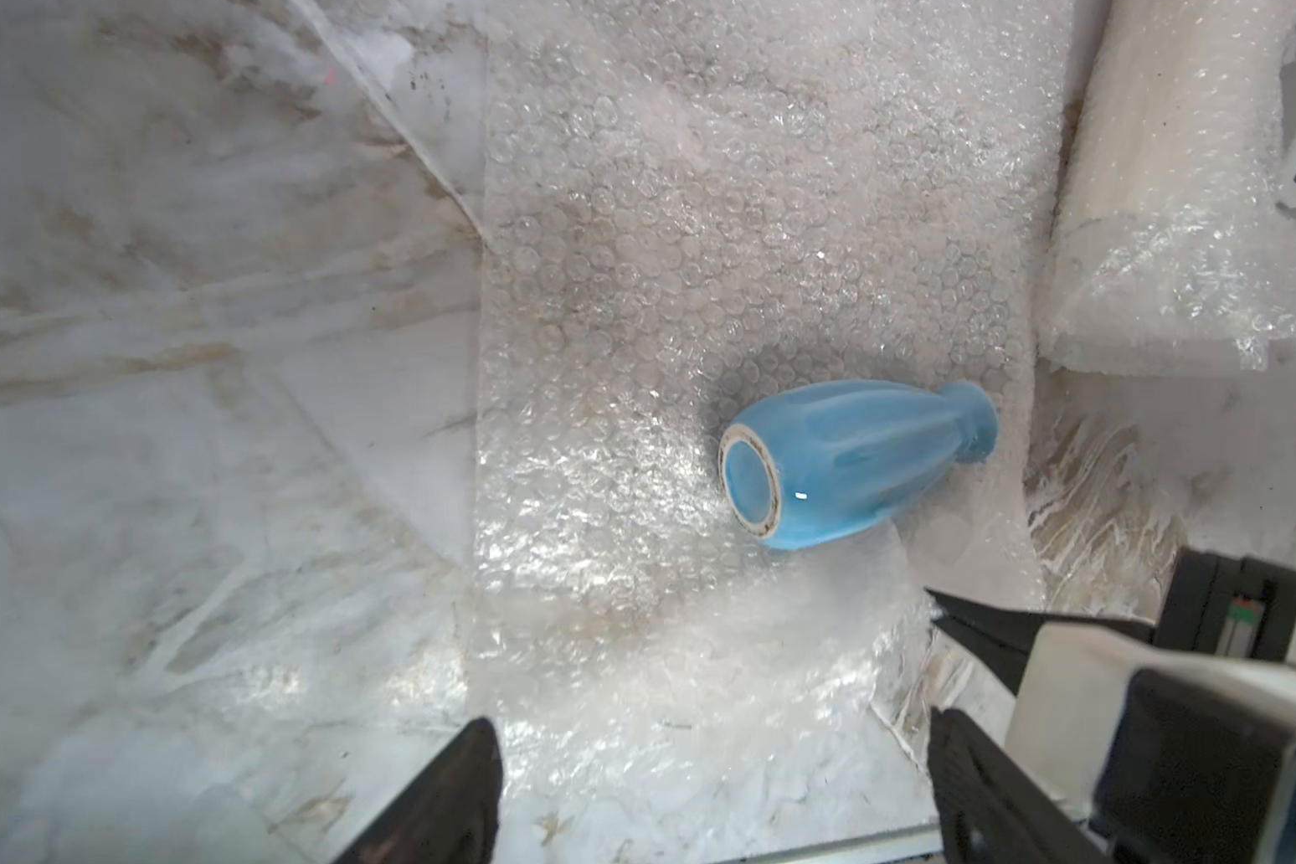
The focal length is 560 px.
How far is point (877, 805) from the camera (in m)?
0.280
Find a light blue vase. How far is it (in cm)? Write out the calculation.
Pixel: (834, 453)
Opposite edges: (838, 381), (884, 519)
Size in pixels = sqrt((884 - 838)**2 + (519 - 381)**2) = 145 px
Physical size ~ 5.3 cm
Depth = focal length * physical size / size in pixels = 560 * 5.3 / 145 = 20.5 cm
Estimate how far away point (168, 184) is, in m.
0.165
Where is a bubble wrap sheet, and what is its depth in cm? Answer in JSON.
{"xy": [772, 142], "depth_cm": 24.8}
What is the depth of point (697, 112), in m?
0.233
